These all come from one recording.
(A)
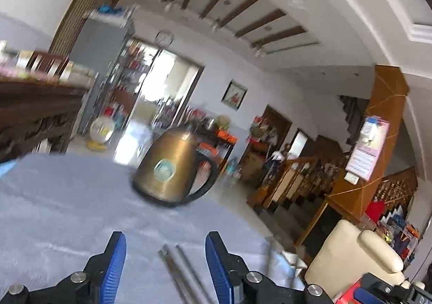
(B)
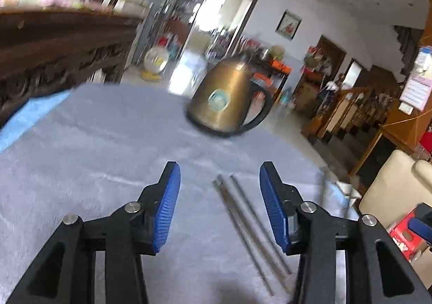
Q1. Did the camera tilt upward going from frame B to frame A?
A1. yes

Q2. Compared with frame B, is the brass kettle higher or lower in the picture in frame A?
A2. lower

